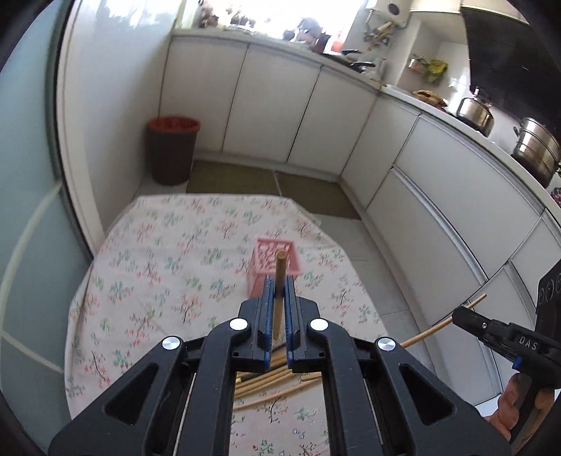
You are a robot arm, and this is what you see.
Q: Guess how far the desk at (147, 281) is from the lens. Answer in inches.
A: It's roughly 13.8 inches from the lens.
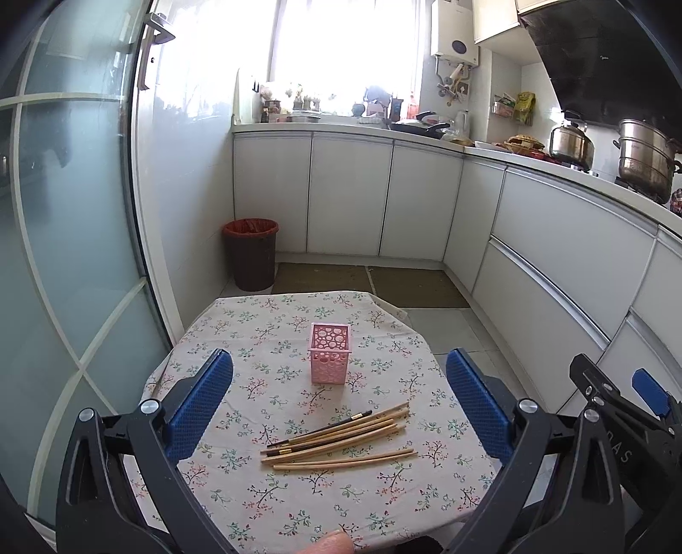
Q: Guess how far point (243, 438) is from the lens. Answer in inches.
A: It's roughly 14.6 inches from the lens.
